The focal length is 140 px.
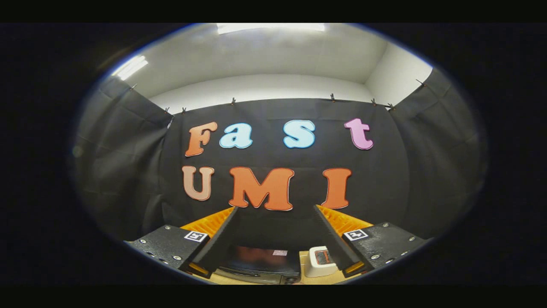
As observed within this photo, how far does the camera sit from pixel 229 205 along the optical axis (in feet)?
2.646

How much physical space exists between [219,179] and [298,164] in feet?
1.721

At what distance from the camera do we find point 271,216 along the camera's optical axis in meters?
0.759

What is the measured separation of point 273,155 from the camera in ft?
2.878

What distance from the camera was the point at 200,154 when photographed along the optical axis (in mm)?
948

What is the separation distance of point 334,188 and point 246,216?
1.867 ft

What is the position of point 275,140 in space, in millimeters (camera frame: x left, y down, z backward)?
(14, -144, -909)

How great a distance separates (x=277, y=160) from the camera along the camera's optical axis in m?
0.864

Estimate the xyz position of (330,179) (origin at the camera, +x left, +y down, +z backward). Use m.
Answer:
(-0.320, 0.137, -0.797)

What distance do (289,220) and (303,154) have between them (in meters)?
0.469

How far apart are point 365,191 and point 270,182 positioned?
0.619 metres

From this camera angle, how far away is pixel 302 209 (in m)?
0.754

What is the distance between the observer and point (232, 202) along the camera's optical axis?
2.638ft

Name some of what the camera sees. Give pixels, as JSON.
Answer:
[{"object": "black toaster oven", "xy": [260, 263]}, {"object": "light wooden table", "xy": [305, 278]}]

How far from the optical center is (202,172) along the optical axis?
35.15 inches
